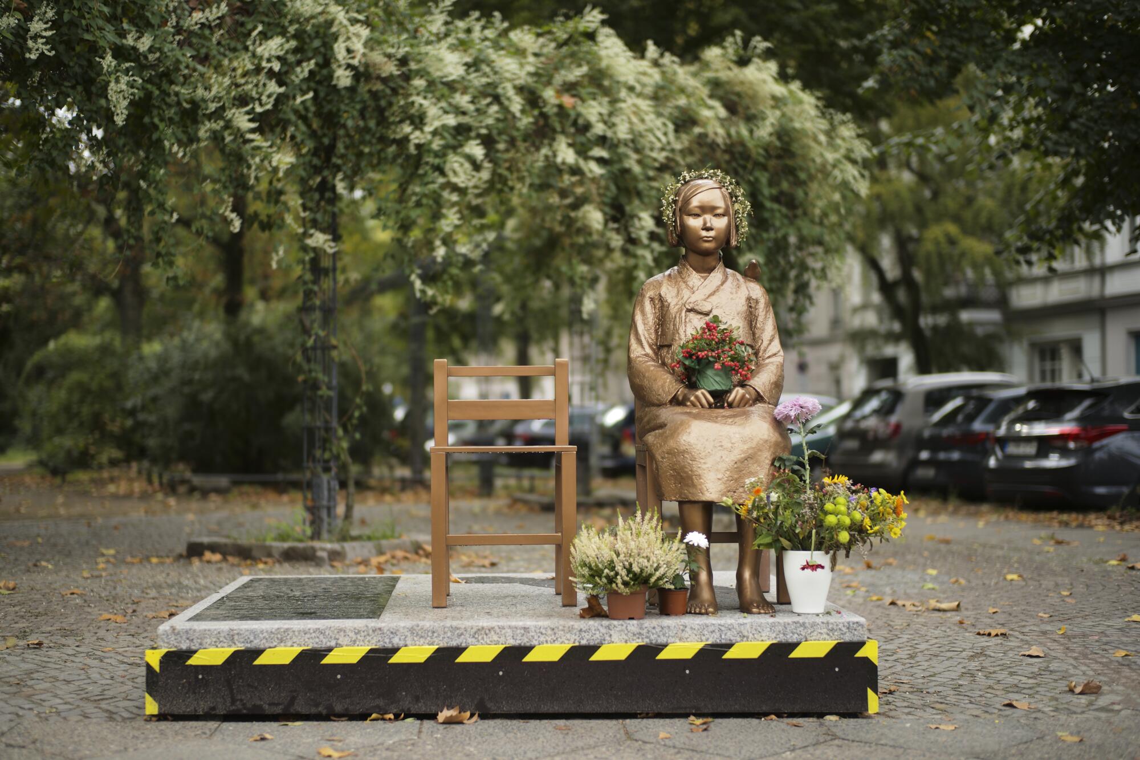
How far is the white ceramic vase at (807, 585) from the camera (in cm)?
497.3
